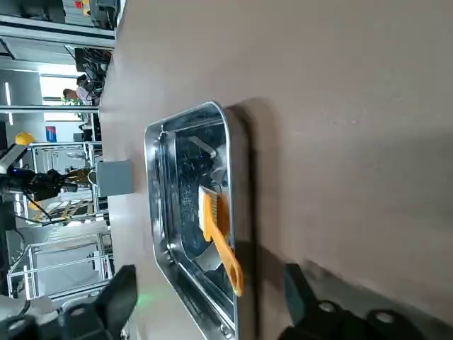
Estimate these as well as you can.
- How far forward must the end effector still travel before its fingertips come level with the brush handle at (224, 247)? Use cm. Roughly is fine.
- 3 cm
